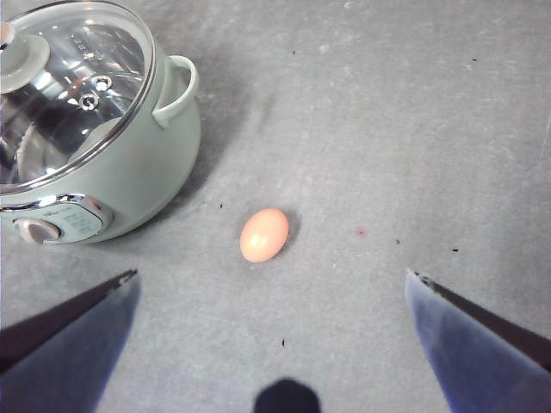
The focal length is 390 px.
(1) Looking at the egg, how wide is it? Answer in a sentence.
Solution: It measures about 4.8 cm.
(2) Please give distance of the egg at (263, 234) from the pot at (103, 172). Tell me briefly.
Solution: Approximately 15.4 cm.
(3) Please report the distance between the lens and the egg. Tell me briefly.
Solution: About 37.6 cm.
